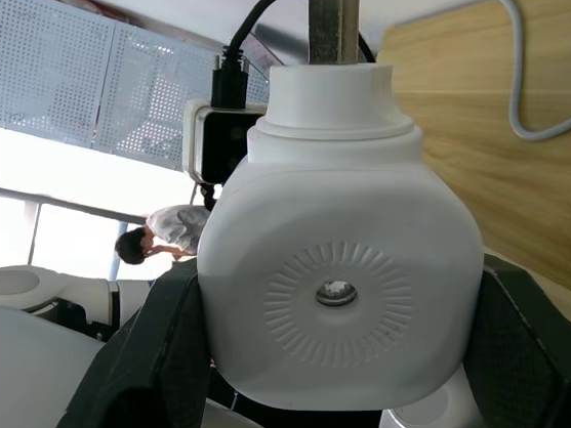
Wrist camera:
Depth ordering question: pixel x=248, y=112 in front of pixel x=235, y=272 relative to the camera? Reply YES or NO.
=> NO
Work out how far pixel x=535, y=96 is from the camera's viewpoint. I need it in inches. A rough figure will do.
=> 14
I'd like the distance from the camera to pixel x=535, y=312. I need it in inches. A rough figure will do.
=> 3
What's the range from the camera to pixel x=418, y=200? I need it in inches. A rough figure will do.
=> 3
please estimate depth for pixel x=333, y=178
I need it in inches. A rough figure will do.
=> 3
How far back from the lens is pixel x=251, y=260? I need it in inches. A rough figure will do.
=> 3
